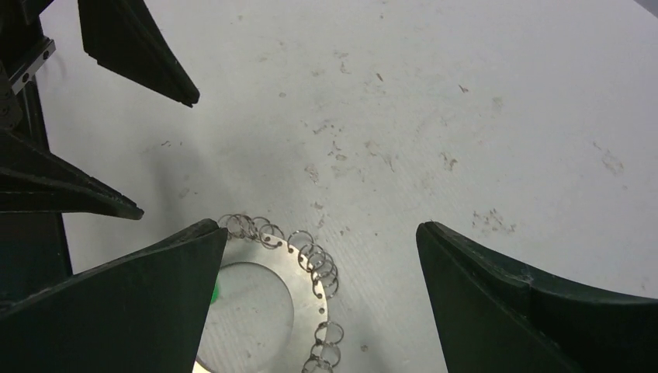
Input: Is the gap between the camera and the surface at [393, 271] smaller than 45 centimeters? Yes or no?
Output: yes
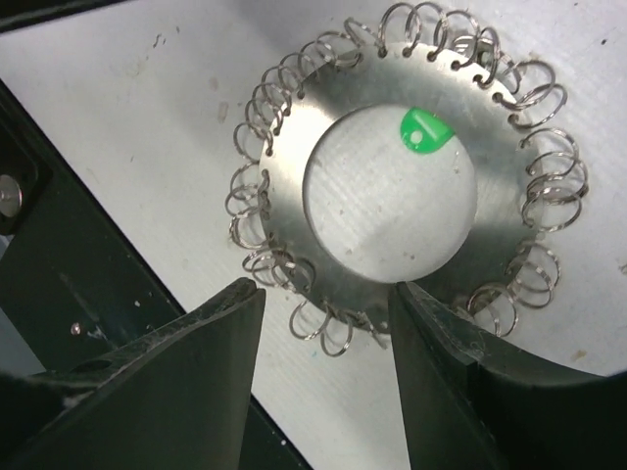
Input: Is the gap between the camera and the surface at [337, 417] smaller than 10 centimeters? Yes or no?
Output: no
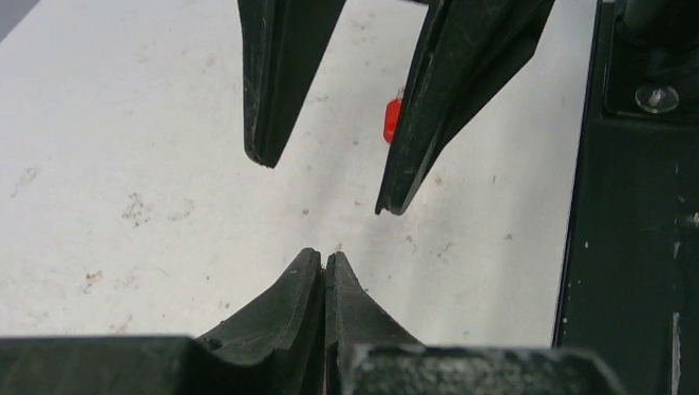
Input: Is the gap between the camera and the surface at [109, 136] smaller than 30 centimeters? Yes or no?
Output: no
